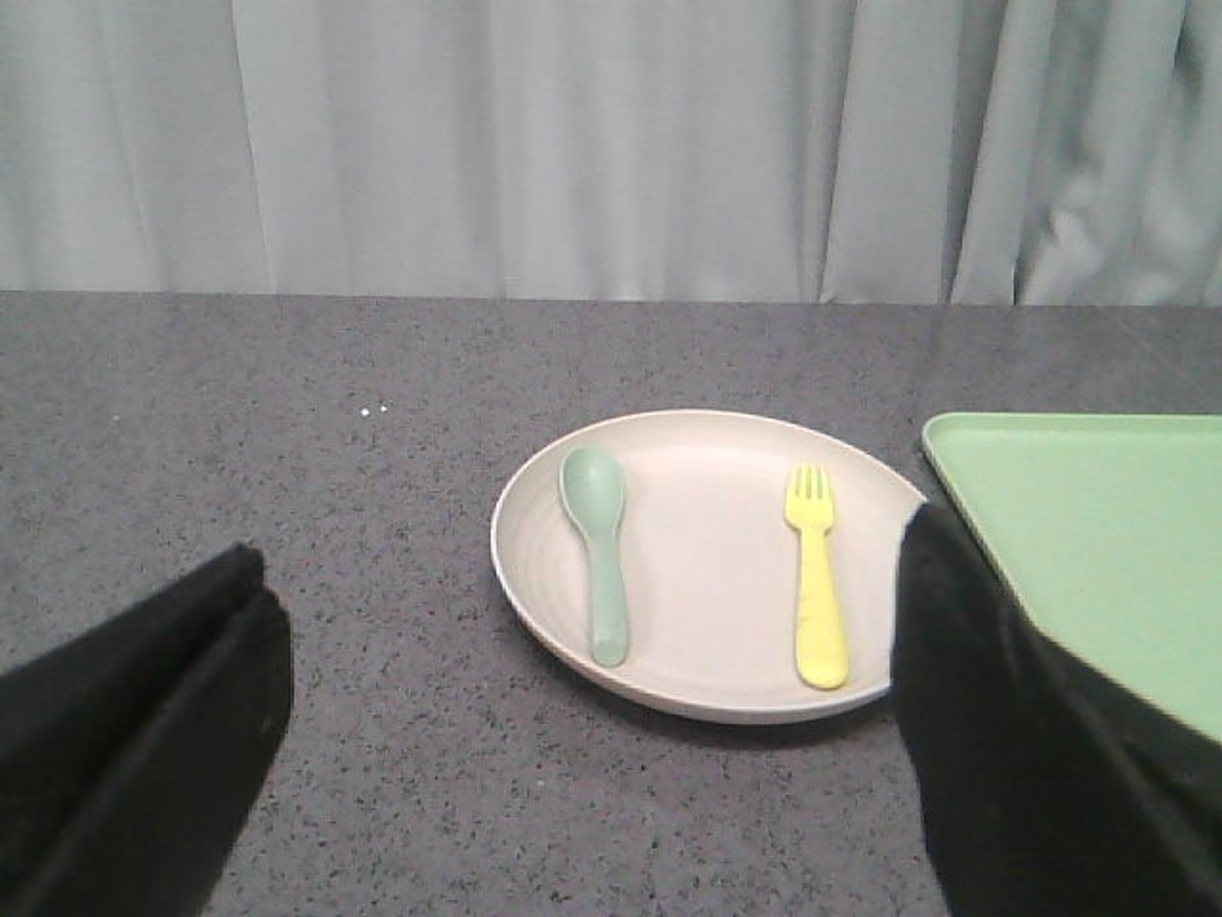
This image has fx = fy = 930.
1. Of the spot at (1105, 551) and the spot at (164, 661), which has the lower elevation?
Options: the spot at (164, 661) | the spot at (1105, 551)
the spot at (1105, 551)
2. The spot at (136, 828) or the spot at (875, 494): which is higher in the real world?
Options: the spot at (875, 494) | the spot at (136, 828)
the spot at (136, 828)
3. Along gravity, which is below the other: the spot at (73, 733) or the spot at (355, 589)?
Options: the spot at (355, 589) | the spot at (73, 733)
the spot at (355, 589)
